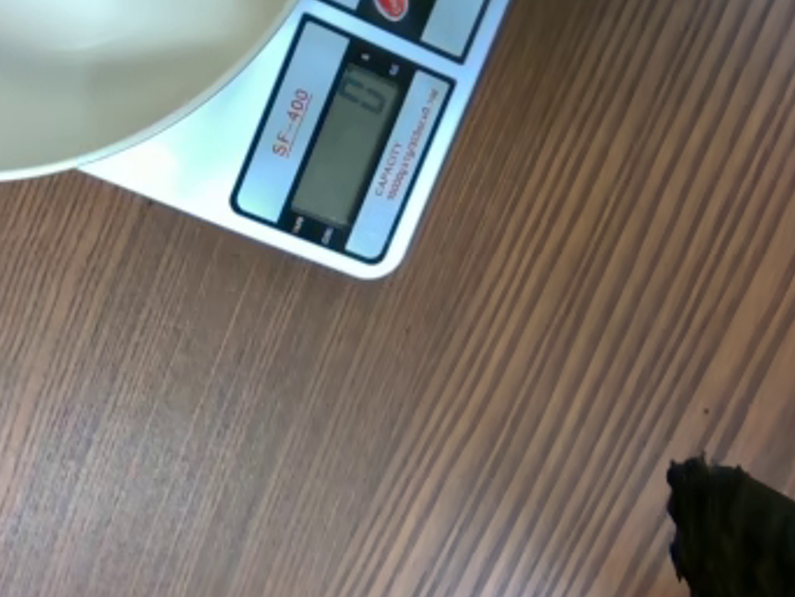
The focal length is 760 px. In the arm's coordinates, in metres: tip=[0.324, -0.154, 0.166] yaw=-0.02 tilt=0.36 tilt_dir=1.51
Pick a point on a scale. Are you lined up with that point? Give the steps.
Scale: at (304, 159)
Spot straight below the gripper: (328, 276)
Offset right in the image ≈ -0.009 m
Offset up in the image ≈ 0.042 m
Image right, in the arm's axes = (cos(yaw), sin(yaw)) = (cos(-0.02), sin(-0.02)) = (1.000, -0.020)
Image up, in the arm's axes = (-sin(yaw), cos(yaw)) = (0.020, 1.000)
Move = offset right × image right + offset up × image up = -0.009 × (1.000, -0.020) + 0.042 × (0.020, 1.000) = (-0.008, 0.042) m
Target = tip + move = (0.324, -0.154) + (-0.008, 0.042) = (0.316, -0.112) m
Length of the move = √((-0.008)² + 0.042²) = 0.043 m
Lined up (within 0.02 m)? 0.043 ≥ 0.02, so no
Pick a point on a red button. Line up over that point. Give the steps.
Red button: at (392, 1)
Spot straight below the gripper: (328, 276)
Offset right in the image ≈ 0.020 m
Offset up in the image ≈ 0.094 m
Image right, in the arm's axes = (cos(yaw), sin(yaw)) = (cos(-0.02), sin(-0.02)) = (1.000, -0.020)
Image up, in the arm's axes = (-sin(yaw), cos(yaw)) = (0.020, 1.000)
Move = offset right × image right + offset up × image up = 0.020 × (1.000, -0.020) + 0.094 × (0.020, 1.000) = (0.022, 0.094) m
Target = tip + move = (0.324, -0.154) + (0.022, 0.094) = (0.346, -0.060) m
Length of the move = √(0.022² + 0.094²) = 0.097 m
Lined up to begin with (within 0.02 m)? 0.097 ≥ 0.02, so no
